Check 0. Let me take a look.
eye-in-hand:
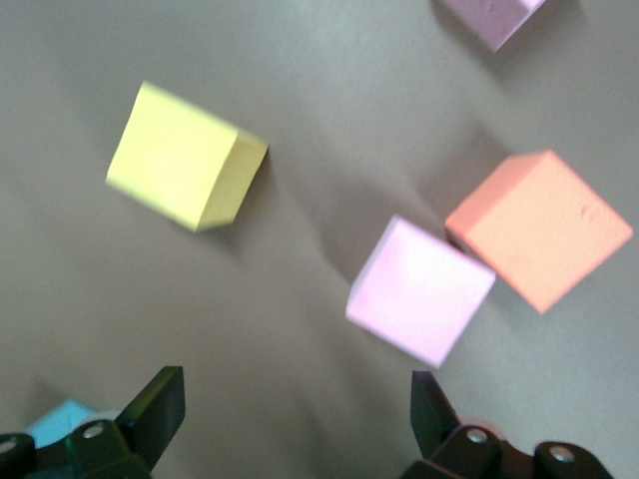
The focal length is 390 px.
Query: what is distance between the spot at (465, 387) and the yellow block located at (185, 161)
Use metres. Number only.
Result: 0.244
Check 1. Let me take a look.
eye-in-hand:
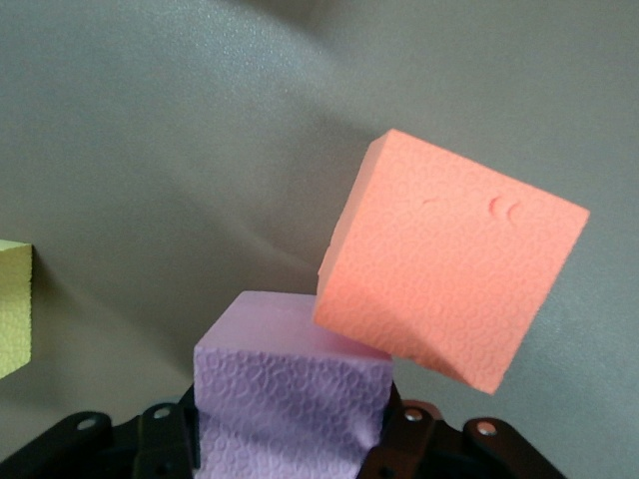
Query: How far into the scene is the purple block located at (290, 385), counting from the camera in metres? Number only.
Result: 0.113
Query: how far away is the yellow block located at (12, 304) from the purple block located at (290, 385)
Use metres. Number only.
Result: 0.142
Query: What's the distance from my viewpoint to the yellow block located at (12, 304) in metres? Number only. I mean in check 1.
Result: 0.171
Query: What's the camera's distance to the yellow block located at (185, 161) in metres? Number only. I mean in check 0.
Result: 0.218
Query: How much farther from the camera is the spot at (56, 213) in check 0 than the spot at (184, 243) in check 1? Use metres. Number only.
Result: 0.129
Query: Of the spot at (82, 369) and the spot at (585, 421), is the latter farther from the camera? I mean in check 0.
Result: no
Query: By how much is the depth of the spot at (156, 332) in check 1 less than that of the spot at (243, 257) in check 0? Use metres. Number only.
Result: 0.105
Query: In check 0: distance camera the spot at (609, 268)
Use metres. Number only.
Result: 0.254
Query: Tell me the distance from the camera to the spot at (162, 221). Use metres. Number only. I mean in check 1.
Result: 0.172
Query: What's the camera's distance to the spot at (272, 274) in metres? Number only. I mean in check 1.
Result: 0.175
